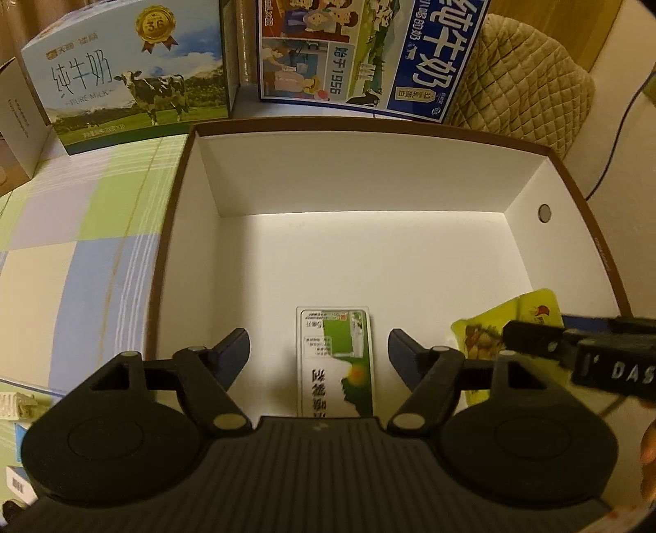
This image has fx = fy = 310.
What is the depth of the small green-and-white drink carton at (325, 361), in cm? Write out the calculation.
Real size ≈ 5.4 cm
Edge pixels: (297, 362), (372, 361)
Apparent size = √((372 − 297)² + (362 − 361)²) = 75 px
Distance from the camera = focal length × real size / apparent size = 310 × 5.4 / 75 = 22.3 cm
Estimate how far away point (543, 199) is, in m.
0.259
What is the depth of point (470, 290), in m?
0.281
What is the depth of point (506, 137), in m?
0.230
